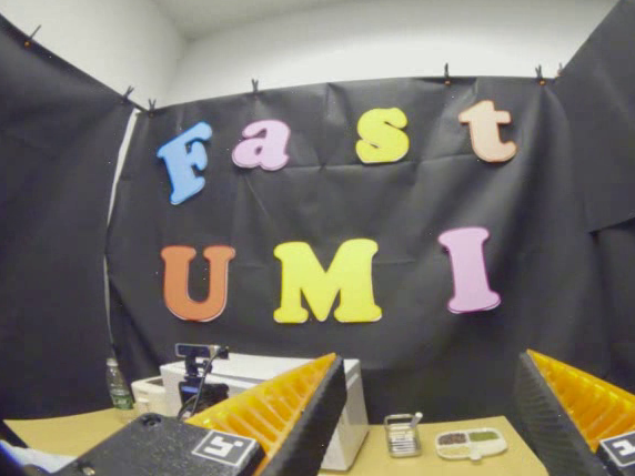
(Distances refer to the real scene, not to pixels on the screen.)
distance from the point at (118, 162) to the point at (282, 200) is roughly 2.5 ft
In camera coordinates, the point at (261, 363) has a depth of 3.1 ft.
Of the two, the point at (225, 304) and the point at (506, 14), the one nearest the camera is the point at (225, 304).
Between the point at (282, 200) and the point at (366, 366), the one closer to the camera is the point at (366, 366).
